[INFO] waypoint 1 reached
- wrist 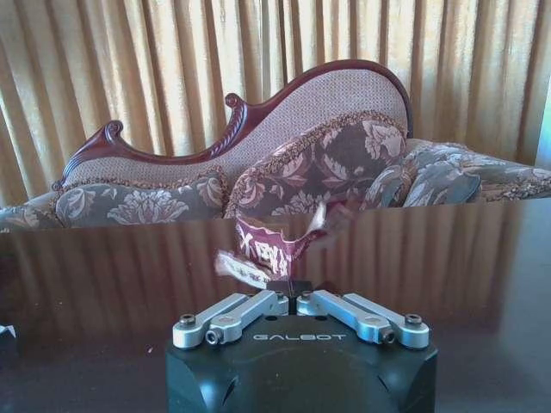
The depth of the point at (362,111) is 4 ft.
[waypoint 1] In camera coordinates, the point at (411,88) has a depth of 7 ft.
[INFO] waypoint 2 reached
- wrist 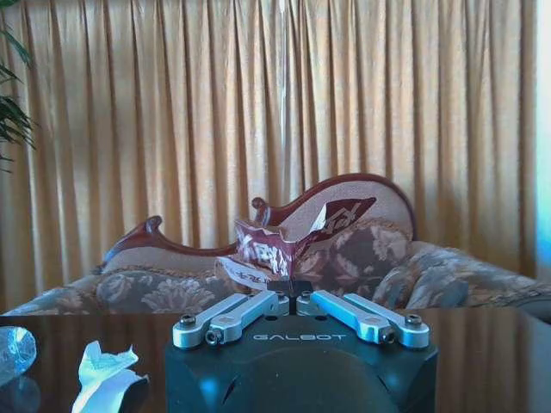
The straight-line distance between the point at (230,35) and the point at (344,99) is 3 ft.
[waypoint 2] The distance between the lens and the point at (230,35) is 7 ft.
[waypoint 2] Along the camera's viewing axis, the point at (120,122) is 8 ft out.
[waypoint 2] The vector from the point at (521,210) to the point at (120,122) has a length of 9 ft.
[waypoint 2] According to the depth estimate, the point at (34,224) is 8 ft from the camera.
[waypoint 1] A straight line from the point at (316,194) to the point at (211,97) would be 4 ft long.
